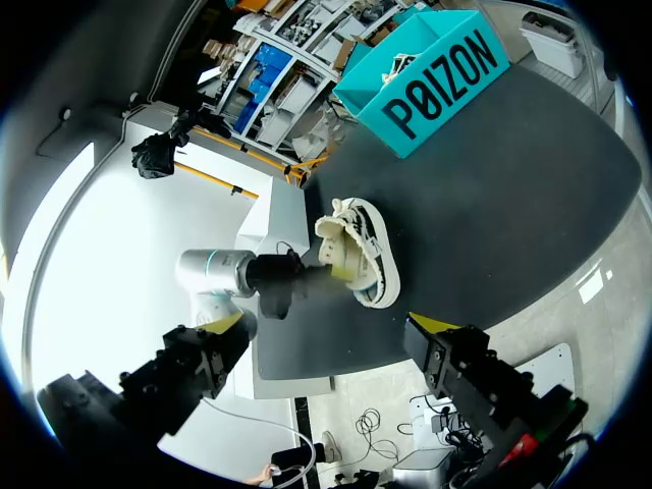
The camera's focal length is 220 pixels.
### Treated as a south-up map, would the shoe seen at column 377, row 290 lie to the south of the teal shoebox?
No.

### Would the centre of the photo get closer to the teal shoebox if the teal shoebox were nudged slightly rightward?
No.

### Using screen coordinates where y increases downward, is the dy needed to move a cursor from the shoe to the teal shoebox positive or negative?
Negative.

